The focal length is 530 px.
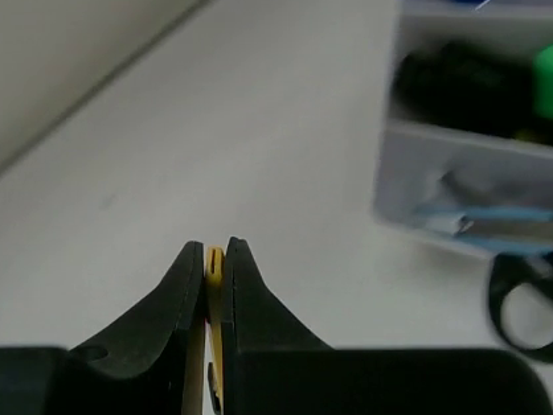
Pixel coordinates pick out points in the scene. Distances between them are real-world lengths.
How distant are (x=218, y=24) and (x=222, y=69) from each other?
0.047 meters

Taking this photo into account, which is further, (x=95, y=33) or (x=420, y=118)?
(x=95, y=33)

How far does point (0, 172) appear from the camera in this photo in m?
0.594

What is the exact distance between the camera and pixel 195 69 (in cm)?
46.0

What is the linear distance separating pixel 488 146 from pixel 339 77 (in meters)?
0.170

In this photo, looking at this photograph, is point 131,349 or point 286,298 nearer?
point 131,349

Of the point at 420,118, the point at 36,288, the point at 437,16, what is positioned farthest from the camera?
the point at 36,288

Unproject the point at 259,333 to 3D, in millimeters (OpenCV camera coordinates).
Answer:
(-3, 20, 83)

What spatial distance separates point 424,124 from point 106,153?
1.112 ft

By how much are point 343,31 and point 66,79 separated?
0.990ft

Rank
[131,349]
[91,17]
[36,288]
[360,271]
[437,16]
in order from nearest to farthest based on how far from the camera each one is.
[131,349], [437,16], [360,271], [91,17], [36,288]

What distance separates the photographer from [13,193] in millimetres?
569

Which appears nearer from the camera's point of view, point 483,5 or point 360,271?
point 483,5

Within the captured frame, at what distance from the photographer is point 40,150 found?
55.8cm

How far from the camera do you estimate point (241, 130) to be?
0.420 m

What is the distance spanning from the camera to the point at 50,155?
546 mm

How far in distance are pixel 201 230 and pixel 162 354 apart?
352mm

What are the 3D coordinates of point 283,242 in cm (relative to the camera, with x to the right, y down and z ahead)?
(0.5, 2.5, 38.1)

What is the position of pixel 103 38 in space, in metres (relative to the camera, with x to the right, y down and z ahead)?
(-0.169, -0.165, 0.494)

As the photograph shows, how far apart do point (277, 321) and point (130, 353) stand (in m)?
0.026

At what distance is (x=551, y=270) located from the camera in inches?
8.02

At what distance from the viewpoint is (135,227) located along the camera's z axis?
1.506ft

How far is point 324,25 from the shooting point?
0.398 m
